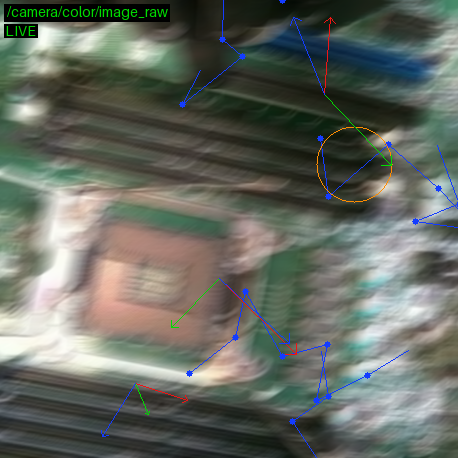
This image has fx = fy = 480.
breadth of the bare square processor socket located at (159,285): 2.3 inches
